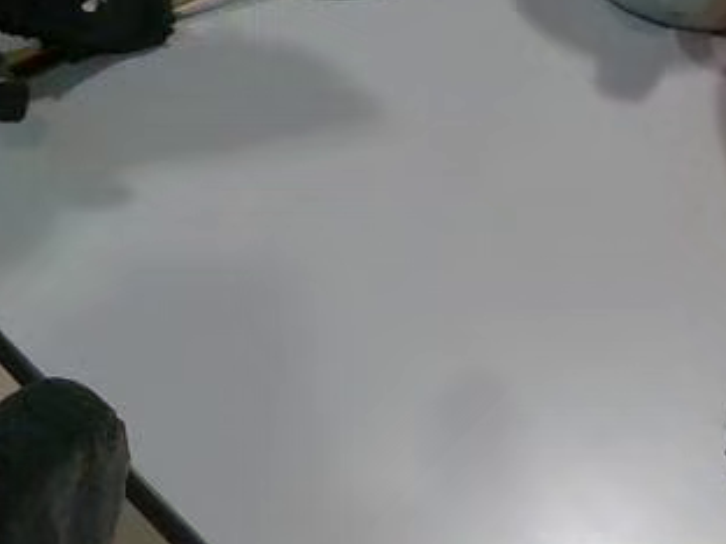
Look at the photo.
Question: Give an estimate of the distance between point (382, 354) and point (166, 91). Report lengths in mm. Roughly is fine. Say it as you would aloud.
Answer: one hundred fourteen millimetres

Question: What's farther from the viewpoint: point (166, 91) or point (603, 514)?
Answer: point (166, 91)

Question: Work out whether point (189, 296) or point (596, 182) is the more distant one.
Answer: point (596, 182)

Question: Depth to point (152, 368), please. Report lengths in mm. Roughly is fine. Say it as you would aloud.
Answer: two hundred twenty-eight millimetres

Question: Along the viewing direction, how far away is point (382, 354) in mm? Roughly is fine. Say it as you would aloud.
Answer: two hundred thirty-six millimetres

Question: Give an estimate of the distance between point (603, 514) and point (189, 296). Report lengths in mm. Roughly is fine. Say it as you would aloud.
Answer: one hundred fifteen millimetres

